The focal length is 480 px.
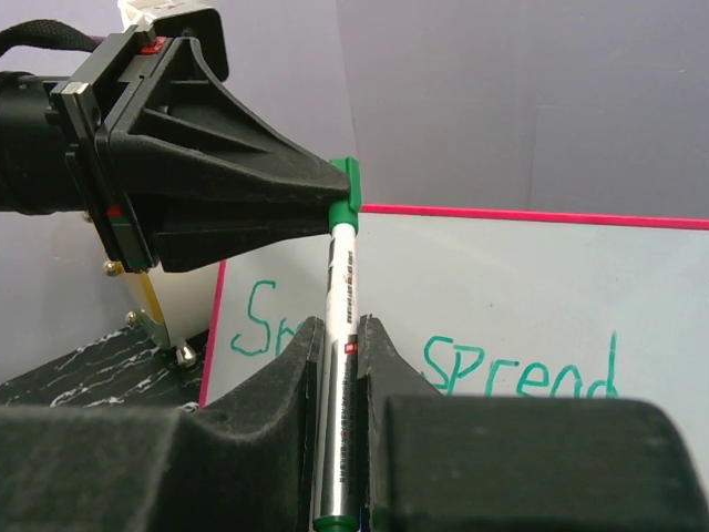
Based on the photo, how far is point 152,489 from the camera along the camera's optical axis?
0.112 feet

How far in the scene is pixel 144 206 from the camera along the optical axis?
18.3cm

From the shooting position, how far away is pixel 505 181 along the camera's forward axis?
2.381ft

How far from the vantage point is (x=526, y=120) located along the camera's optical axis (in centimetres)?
65.9

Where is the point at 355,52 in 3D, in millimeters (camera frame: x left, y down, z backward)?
(-2, -388, -877)

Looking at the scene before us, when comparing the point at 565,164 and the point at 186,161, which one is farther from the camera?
the point at 565,164

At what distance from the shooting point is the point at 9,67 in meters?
0.612

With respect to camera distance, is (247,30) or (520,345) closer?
(520,345)

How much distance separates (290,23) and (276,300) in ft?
2.112

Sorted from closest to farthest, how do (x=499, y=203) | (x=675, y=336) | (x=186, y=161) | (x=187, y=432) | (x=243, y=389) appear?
1. (x=187, y=432)
2. (x=243, y=389)
3. (x=186, y=161)
4. (x=675, y=336)
5. (x=499, y=203)

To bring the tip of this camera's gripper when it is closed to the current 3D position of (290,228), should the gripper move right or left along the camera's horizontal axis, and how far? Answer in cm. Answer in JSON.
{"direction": "left", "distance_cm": 2.1}

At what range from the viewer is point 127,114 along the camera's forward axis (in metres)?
0.171

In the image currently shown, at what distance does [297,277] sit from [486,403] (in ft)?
1.030

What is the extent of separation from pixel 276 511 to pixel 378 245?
0.871 ft

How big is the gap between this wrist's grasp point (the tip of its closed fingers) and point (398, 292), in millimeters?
166

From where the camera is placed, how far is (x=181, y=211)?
0.616 feet

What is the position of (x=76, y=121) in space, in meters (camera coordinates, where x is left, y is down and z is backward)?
(0.091, -0.048, -0.160)

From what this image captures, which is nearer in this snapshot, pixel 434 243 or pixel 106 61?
pixel 106 61

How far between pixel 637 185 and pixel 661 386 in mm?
407

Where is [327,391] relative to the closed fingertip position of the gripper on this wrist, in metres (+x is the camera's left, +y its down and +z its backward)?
(0.003, 0.011, 0.034)

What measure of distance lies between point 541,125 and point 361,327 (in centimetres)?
60.2

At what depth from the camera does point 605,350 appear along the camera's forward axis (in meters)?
0.261

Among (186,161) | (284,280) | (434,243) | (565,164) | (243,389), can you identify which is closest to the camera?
(243,389)

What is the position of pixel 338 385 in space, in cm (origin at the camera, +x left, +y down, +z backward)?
(0.4, 2.9, -11.6)

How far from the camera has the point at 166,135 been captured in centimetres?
18.1

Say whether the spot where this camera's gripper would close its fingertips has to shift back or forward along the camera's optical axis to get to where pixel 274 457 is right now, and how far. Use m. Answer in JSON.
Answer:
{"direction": "back", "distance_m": 0.090}

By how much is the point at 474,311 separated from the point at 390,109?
0.650 metres
